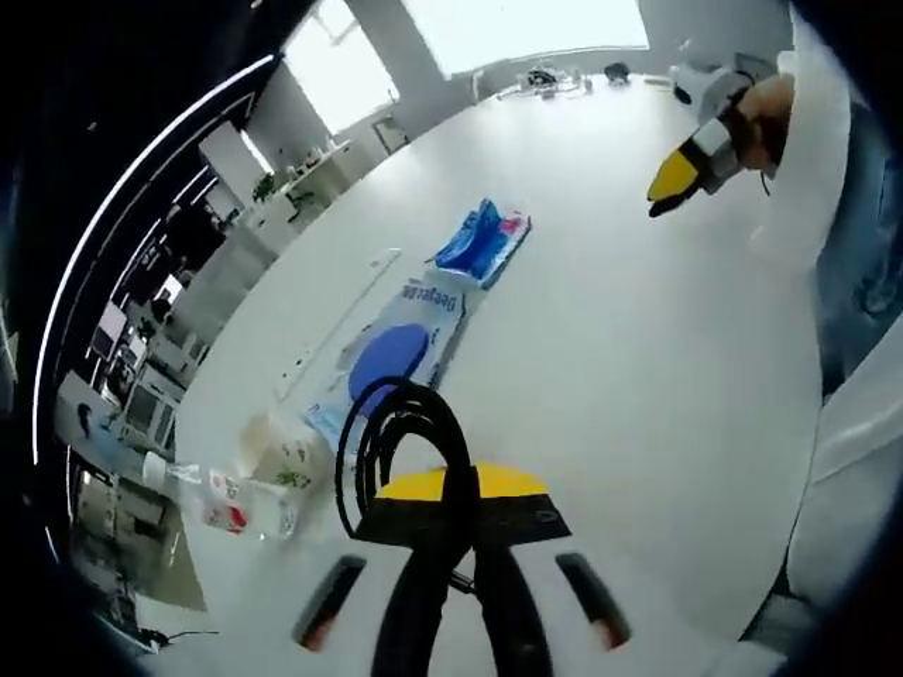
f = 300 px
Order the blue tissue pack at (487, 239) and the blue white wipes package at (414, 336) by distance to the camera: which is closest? blue white wipes package
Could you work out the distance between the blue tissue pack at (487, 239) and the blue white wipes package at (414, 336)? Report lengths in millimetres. 159
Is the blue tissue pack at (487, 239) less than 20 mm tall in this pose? No.
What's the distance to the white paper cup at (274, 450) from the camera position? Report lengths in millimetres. 216
